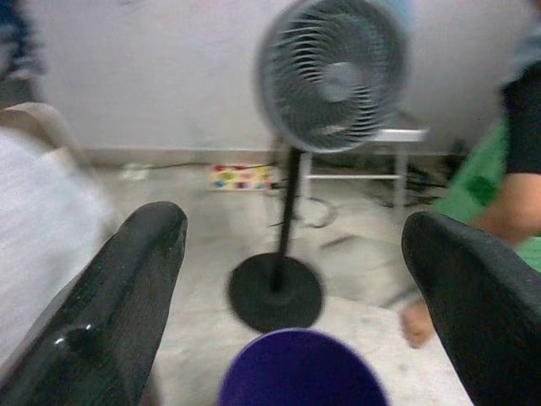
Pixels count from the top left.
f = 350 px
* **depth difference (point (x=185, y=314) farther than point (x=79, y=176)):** 67.3 cm
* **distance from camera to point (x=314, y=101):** 57.0 cm
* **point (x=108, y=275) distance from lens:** 6.3 cm
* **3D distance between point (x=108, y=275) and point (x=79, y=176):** 23.9 cm
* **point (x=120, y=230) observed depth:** 7.9 cm
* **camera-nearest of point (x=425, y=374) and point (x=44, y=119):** Point (x=44, y=119)
